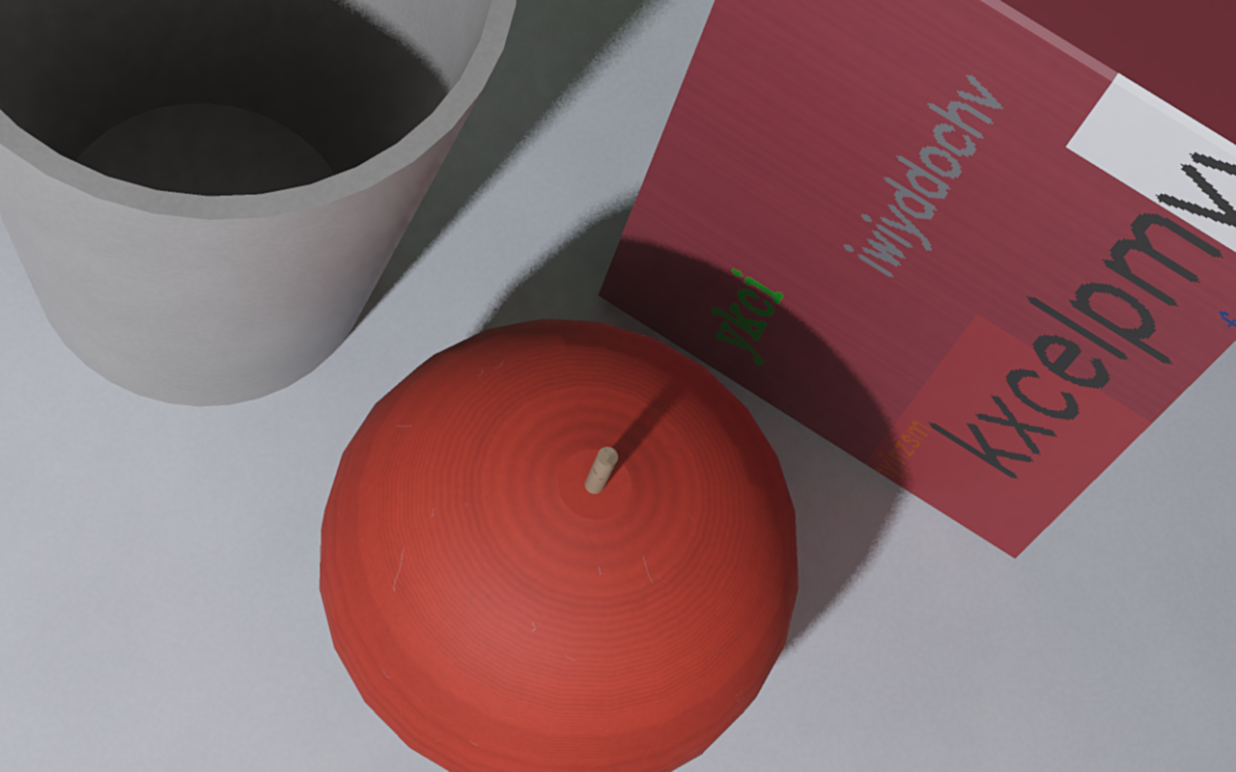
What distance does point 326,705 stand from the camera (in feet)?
1.189

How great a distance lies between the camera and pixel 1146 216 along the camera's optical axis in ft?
0.977

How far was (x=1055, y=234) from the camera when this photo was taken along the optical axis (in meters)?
0.311

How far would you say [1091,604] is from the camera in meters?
0.388

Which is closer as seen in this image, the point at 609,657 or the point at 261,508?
the point at 609,657

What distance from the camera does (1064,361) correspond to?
0.334 metres

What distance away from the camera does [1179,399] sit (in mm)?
404

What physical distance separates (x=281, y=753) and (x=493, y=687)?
5.5cm

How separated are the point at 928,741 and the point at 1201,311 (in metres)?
0.096

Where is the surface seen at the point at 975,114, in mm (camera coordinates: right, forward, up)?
(43, 300, 32)

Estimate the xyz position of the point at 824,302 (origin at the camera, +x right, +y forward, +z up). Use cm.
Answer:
(2.9, 35.6, 1.2)

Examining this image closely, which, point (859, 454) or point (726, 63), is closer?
point (726, 63)

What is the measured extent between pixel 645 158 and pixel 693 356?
3.5 centimetres

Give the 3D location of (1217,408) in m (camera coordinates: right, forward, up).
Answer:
(0.096, 0.405, -0.004)

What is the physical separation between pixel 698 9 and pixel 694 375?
102mm

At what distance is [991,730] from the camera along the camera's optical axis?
37.8cm

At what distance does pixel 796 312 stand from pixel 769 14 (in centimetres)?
6.6

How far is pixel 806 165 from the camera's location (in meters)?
0.330

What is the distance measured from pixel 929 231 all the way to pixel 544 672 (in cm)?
7.6

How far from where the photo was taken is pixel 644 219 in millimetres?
365
